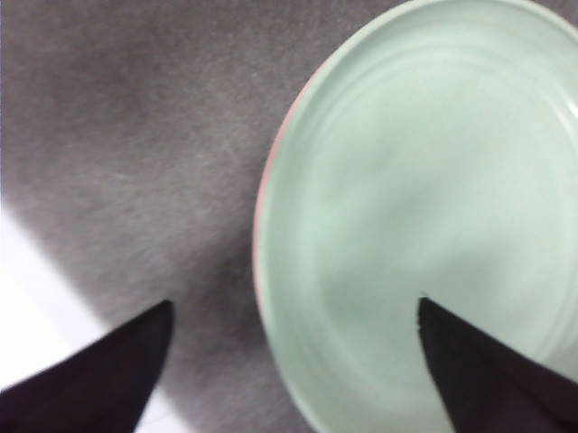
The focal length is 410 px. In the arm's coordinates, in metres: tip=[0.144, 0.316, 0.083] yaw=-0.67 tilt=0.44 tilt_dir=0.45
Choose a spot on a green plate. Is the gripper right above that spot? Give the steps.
Green plate: at (433, 225)
Going straight down, the gripper lands at: (277, 291)
Gap right in the picture ≈ 0.080 m
Gap up in the picture ≈ 0.028 m
Picture right, in the arm's axes = (cos(yaw), sin(yaw)) = (cos(-0.67), sin(-0.67)) = (0.784, -0.621)
Picture up, in the arm's axes = (-sin(yaw), cos(yaw)) = (0.621, 0.784)
Move = gap right × picture right + gap up × picture up = 0.080 × (0.784, -0.621) + 0.028 × (0.621, 0.784) = (0.080, -0.028) m
New position = tip + move = (0.144, 0.316) + (0.080, -0.028) = (0.224, 0.288) m
Length of the move = √(0.080² + (-0.028)²) = 0.085 m
Lined up (within 0.02 m)? 0.085 ≥ 0.02, so no
